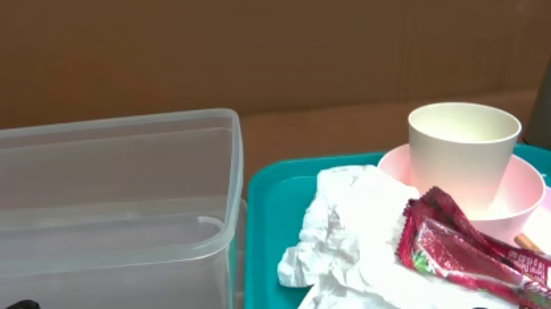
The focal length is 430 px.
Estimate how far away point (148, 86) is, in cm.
60.0
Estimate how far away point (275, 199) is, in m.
0.418
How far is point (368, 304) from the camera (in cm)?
23.4
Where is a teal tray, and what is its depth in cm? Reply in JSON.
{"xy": [282, 190], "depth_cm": 43.1}
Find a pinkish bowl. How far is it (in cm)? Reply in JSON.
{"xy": [502, 219], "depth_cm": 28.6}
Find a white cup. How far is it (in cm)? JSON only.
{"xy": [446, 158], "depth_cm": 30.7}
